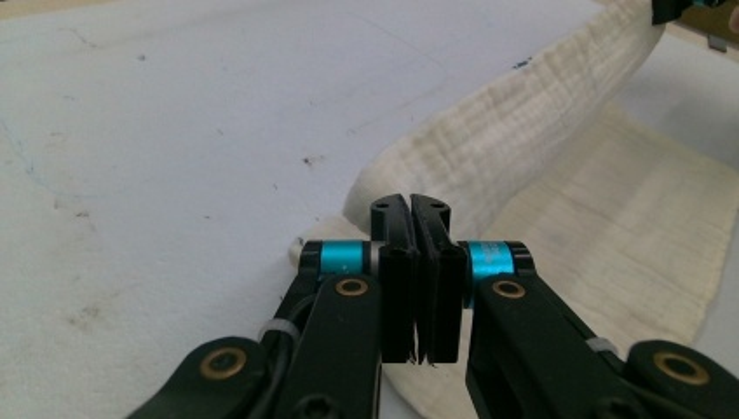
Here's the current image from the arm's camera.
Operator: Find any cloth and give the pixel. If something is missing from the image, reply "N/A".
Robot: (541, 114)
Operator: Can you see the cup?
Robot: Nope.
Operator: I'd like to know which is nearer the camera: pixel (75, 175) or pixel (164, 281).
Robot: Pixel (164, 281).
Operator: Which is nearer in depth, pixel (535, 330) or pixel (171, 264)?
Robot: Pixel (535, 330).
